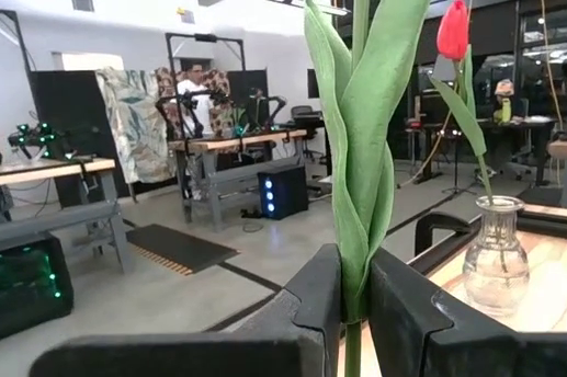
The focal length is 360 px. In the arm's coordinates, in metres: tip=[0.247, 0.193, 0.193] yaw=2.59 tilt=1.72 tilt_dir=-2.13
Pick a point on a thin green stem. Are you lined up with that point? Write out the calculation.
Thin green stem: pixel (353, 332)
Spot straight below the gripper: (352, 262)
Offset right in the image ≈ -0.001 m
Offset up in the image ≈ -0.010 m
Image right, in the arm's axes = (cos(yaw), sin(yaw)) = (cos(2.59), sin(2.59)) = (-0.852, 0.524)
Image up, in the arm's axes = (-sin(yaw), cos(yaw)) = (-0.524, -0.852)
Move = offset right * image right + offset up * image up = -0.001 * (-0.852, 0.524) + (-0.010) * (-0.524, -0.852) = (0.006, 0.008) m
New position = tip + move = (0.247, 0.193) + (0.006, 0.008) = (0.253, 0.201) m
Length of the move = sqrt(0.006^2 + 0.008^2) = 0.010 m
Lined up (within 0.02 m)? 0.010 < 0.02, so yes
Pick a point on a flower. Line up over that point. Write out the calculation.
Flower: pixel (453, 32)
Spot straight below the gripper: (352, 262)
Offset right in the image ≈ 0.118 m
Offset up in the image ≈ 0.241 m
Image right, in the arm's axes = (cos(yaw), sin(yaw)) = (cos(2.59), sin(2.59)) = (-0.852, 0.524)
Image up, in the arm's axes = (-sin(yaw), cos(yaw)) = (-0.524, -0.852)
Move = offset right * image right + offset up * image up = 0.118 * (-0.852, 0.524) + 0.241 * (-0.524, -0.852) = (-0.227, -0.143) m
New position = tip + move = (0.247, 0.193) + (-0.227, -0.143) = (0.020, 0.050) m
Length of the move = sqrt((-0.227)^2 + (-0.143)^2) = 0.268 m
Lined up already (within 0.02 m)? 0.268 >= 0.02, so no
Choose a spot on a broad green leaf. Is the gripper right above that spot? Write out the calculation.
Broad green leaf: pixel (467, 124)
Spot straight below the gripper: (352, 262)
Offset right in the image ≈ 0.140 m
Offset up in the image ≈ 0.260 m
Image right, in the arm's axes = (cos(yaw), sin(yaw)) = (cos(2.59), sin(2.59)) = (-0.852, 0.524)
Image up, in the arm's axes = (-sin(yaw), cos(yaw)) = (-0.524, -0.852)
Move = offset right * image right + offset up * image up = 0.140 * (-0.852, 0.524) + 0.260 * (-0.524, -0.852) = (-0.256, -0.148) m
New position = tip + move = (0.247, 0.193) + (-0.256, -0.148) = (-0.009, 0.045) m
Length of the move = sqrt((-0.256)^2 + (-0.148)^2) = 0.296 m
Lined up (within 0.02 m)? 0.296 >= 0.02, so no
